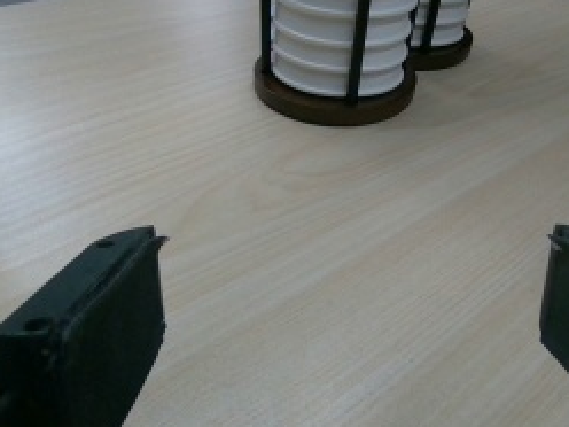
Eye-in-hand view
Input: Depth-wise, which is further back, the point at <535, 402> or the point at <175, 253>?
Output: The point at <175, 253>.
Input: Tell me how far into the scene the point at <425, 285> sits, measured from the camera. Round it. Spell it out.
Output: Eight inches.
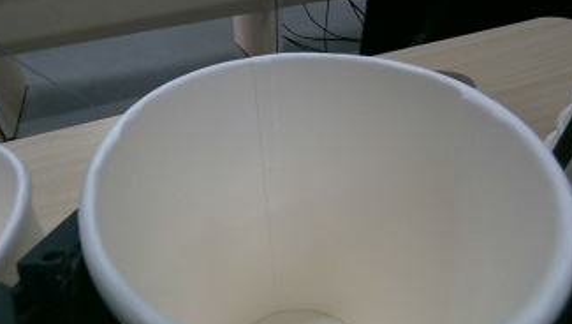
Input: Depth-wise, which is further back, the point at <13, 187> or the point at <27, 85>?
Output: The point at <27, 85>.
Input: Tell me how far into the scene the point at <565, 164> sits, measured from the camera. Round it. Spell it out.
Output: Six inches.
